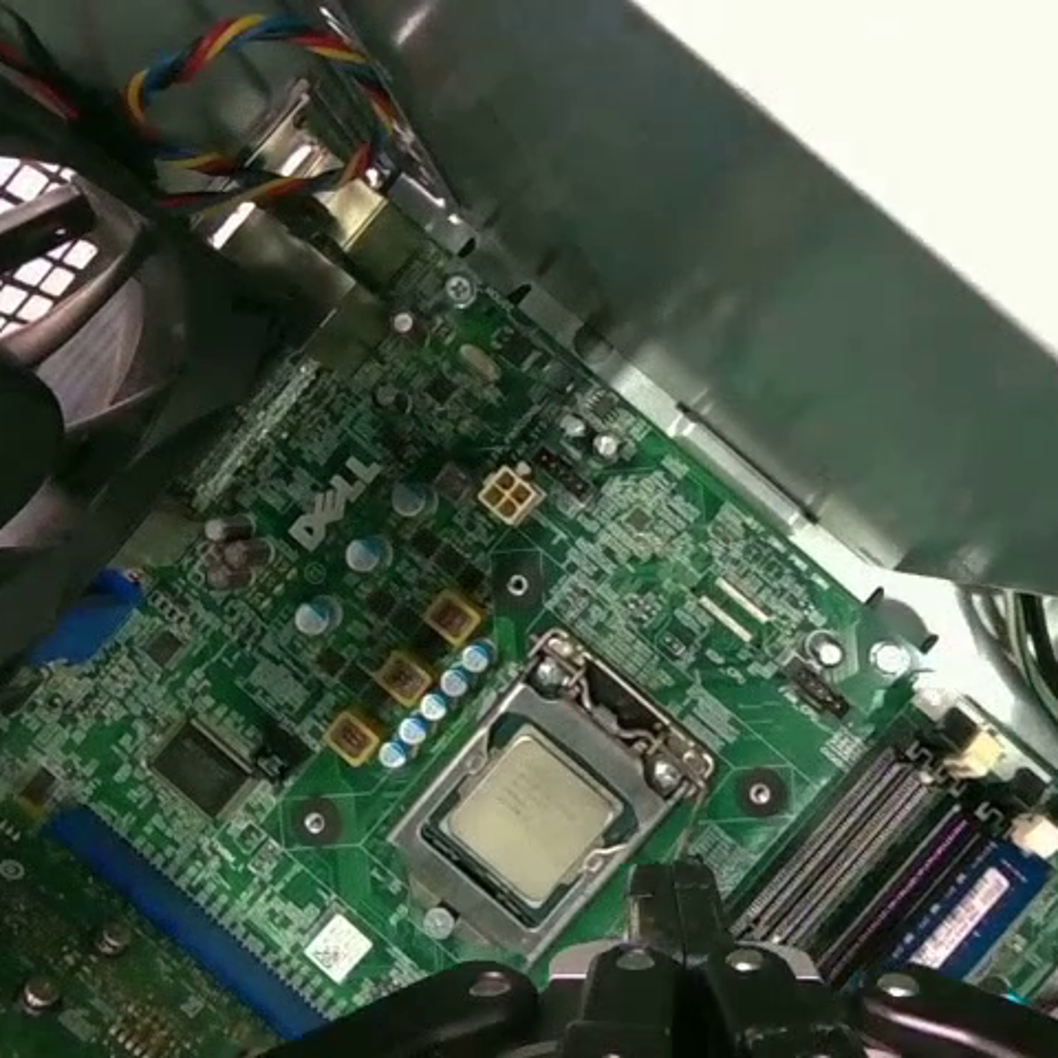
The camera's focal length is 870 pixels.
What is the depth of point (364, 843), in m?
0.210
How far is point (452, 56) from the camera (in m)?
0.109
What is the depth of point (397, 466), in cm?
21.0
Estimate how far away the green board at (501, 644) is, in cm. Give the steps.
Physical size ~ 16.0 cm
Edge pixels: (250, 947), (670, 443)
Apparent size = sqrt((670 - 250)**2 + (947 - 443)**2) = 656 px
Depth = focal length * physical size / apparent size = 870 * 16.0 / 656 = 21.2 cm
